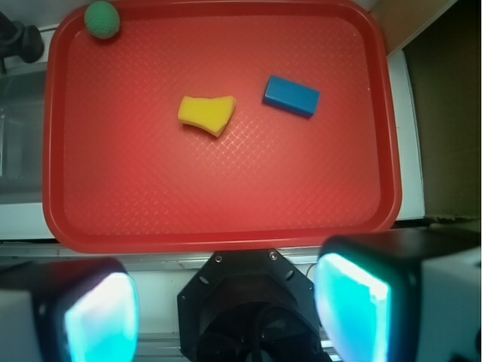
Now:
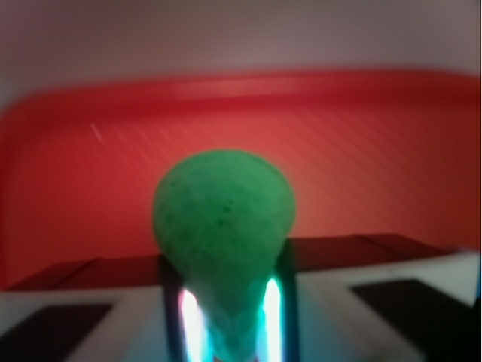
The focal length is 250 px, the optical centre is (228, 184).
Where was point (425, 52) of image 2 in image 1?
out of view
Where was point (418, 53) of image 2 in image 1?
out of view
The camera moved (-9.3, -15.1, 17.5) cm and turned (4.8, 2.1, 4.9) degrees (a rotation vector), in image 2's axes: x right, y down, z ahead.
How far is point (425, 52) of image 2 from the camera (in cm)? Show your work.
In image 1: out of view, so can't triangulate
Depth ≈ 13.6 cm
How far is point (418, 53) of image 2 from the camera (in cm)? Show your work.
In image 1: out of view, so can't triangulate
Depth ≈ 13.6 cm
